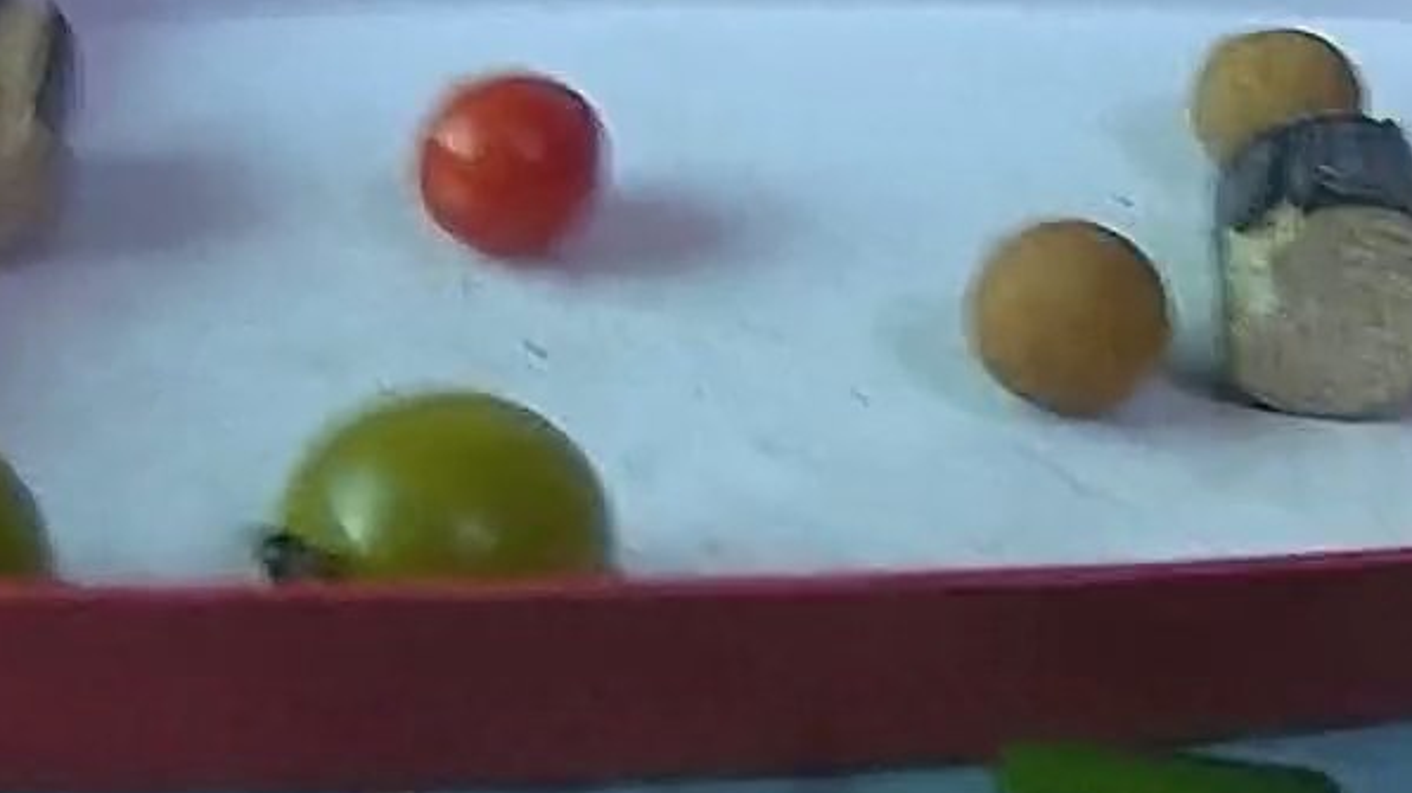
<question>Tell me whether the red tomato at (515, 140) is left or right of the tray at (844, 55) in the image.</question>
<answer>Left.</answer>
<question>Does the red tomato at (515, 140) measure wider than 1 centimeter? True or false?</question>
<answer>True.</answer>
